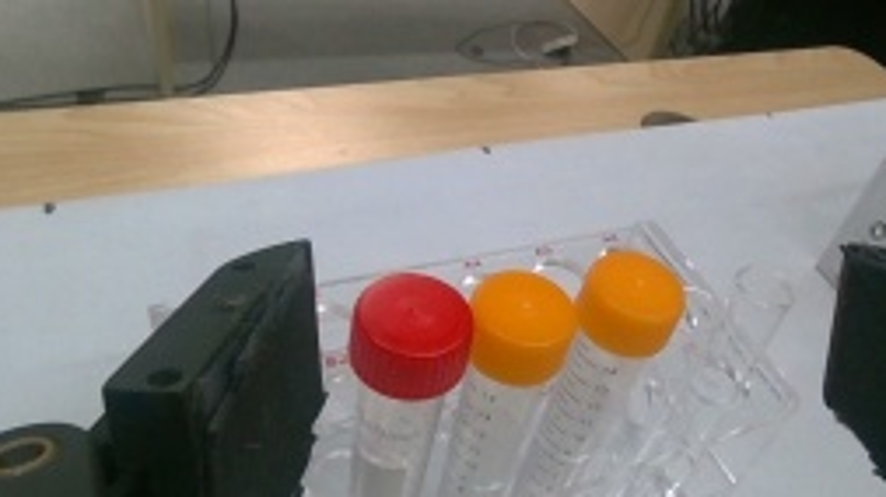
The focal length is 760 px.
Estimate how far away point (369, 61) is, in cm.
181.0
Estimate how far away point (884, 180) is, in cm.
32.9
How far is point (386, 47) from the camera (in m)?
1.873
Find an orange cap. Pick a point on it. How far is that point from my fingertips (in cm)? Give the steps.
Where the fingertips would meet: pixel (564, 293), depth ≈ 11.2 cm
Orange cap: pixel (527, 323), depth ≈ 14.0 cm
Forward = object depth - fingertip depth = 14.0 - 11.2 = 2.8 cm
Right of the fingertips ≈ -0.4 cm
Down from the fingertips ≈ 0.6 cm
Straight-line distance = √(forward² + right² + down²) = √(2.8² + (-0.4)² + 0.6²) = 2.9 cm
